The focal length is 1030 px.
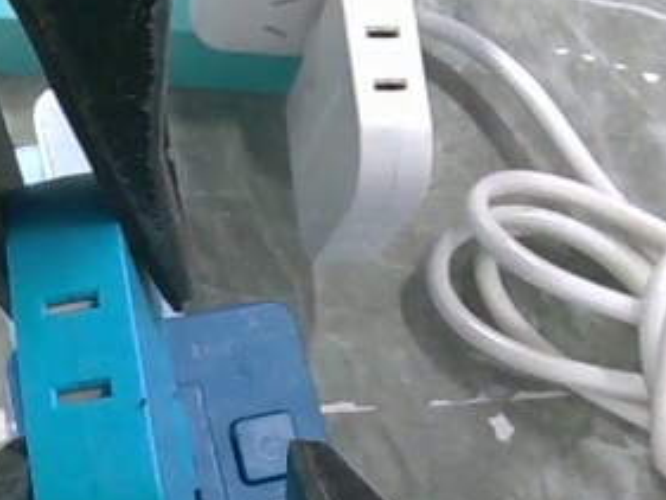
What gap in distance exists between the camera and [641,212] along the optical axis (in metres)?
0.30

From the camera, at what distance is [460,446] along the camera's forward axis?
296mm

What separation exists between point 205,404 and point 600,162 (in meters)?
0.18

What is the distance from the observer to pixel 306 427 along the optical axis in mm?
201

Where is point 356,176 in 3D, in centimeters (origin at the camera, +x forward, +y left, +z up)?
(22.8, -0.4, 1.6)

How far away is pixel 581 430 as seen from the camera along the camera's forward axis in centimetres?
30.4

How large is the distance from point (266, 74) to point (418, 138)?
0.310ft

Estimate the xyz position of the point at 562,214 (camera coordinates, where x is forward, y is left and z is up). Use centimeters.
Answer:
(30.9, -6.5, 1.0)

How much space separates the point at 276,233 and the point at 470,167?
0.213ft

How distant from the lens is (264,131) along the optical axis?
1.039 ft

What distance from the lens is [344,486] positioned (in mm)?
122

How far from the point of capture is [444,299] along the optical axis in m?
0.29

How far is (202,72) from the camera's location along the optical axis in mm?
308

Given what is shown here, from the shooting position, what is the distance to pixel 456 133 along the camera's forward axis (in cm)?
32.9

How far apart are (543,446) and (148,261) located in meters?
0.18

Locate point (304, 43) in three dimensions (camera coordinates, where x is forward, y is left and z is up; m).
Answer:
(0.277, 0.009, 0.054)
